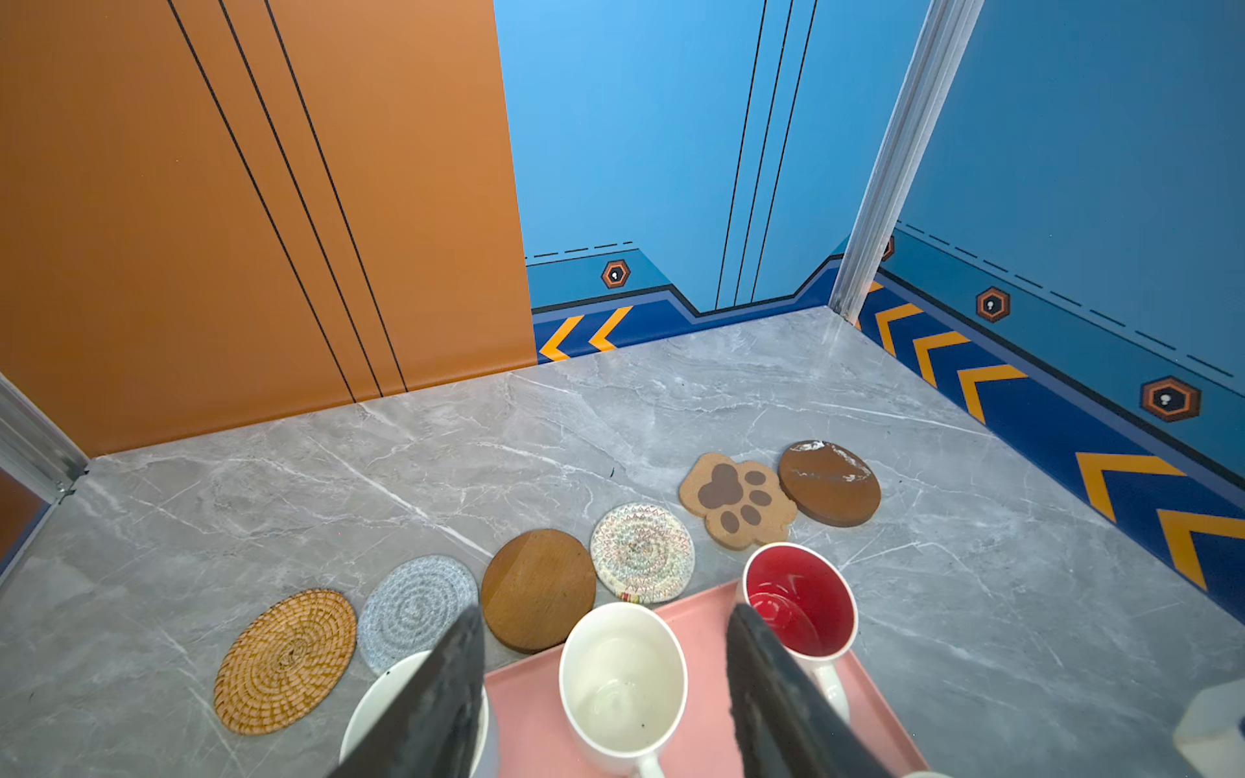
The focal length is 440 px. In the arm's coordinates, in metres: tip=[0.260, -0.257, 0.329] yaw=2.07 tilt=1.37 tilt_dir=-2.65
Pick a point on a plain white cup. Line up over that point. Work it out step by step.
Plain white cup: at (624, 666)
Going straight down, the gripper lands: below the image
Offset right in the image ≈ 0.027 m
Offset up in the image ≈ 0.095 m
Image right, in the arm's axes = (cos(yaw), sin(yaw)) = (cos(2.07), sin(2.07)) = (-0.479, 0.878)
Image up, in the arm's axes = (-sin(yaw), cos(yaw)) = (-0.878, -0.479)
Move = offset right * image right + offset up * image up = 0.027 * (-0.479, 0.878) + 0.095 * (-0.878, -0.479) = (-0.096, -0.022) m
Goal = tip + move = (0.260, -0.257) + (-0.096, -0.022) = (0.164, -0.279) m
Length of the move = sqrt((-0.096)^2 + (-0.022)^2) = 0.098 m
Lined up to begin with (within 0.02 m)? 0.098 >= 0.02, so no
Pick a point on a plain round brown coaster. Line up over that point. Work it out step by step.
Plain round brown coaster: at (538, 590)
Going straight down, the gripper lands: below the image
Offset right in the image ≈ -0.050 m
Offset up in the image ≈ 0.167 m
Image right, in the arm's axes = (cos(yaw), sin(yaw)) = (cos(2.07), sin(2.07)) = (-0.479, 0.878)
Image up, in the arm's axes = (-sin(yaw), cos(yaw)) = (-0.878, -0.479)
Move = offset right * image right + offset up * image up = -0.050 * (-0.479, 0.878) + 0.167 * (-0.878, -0.479) = (-0.123, -0.124) m
Goal = tip + move = (0.260, -0.257) + (-0.123, -0.124) = (0.137, -0.381) m
Length of the move = sqrt((-0.123)^2 + (-0.124)^2) = 0.175 m
Lined up to begin with (within 0.02 m)? 0.175 >= 0.02, so no
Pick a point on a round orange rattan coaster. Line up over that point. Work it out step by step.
Round orange rattan coaster: at (287, 660)
Going straight down, the gripper lands: below the image
Offset right in the image ≈ -0.261 m
Offset up in the image ≈ 0.116 m
Image right, in the arm's axes = (cos(yaw), sin(yaw)) = (cos(2.07), sin(2.07)) = (-0.479, 0.878)
Image up, in the arm's axes = (-sin(yaw), cos(yaw)) = (-0.878, -0.479)
Move = offset right * image right + offset up * image up = -0.261 * (-0.479, 0.878) + 0.116 * (-0.878, -0.479) = (0.023, -0.285) m
Goal = tip + move = (0.260, -0.257) + (0.023, -0.285) = (0.283, -0.542) m
Length of the move = sqrt(0.023^2 + (-0.285)^2) = 0.286 m
Lined up to begin with (within 0.02 m)? 0.286 >= 0.02, so no
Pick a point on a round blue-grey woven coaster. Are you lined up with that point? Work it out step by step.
Round blue-grey woven coaster: at (425, 592)
Going straight down, the gripper lands: below the image
Offset right in the image ≈ -0.158 m
Offset up in the image ≈ 0.169 m
Image right, in the arm's axes = (cos(yaw), sin(yaw)) = (cos(2.07), sin(2.07)) = (-0.479, 0.878)
Image up, in the arm's axes = (-sin(yaw), cos(yaw)) = (-0.878, -0.479)
Move = offset right * image right + offset up * image up = -0.158 * (-0.479, 0.878) + 0.169 * (-0.878, -0.479) = (-0.073, -0.220) m
Goal = tip + move = (0.260, -0.257) + (-0.073, -0.220) = (0.187, -0.477) m
Length of the move = sqrt((-0.073)^2 + (-0.220)^2) = 0.232 m
Lined up (within 0.02 m)? 0.232 >= 0.02, so no
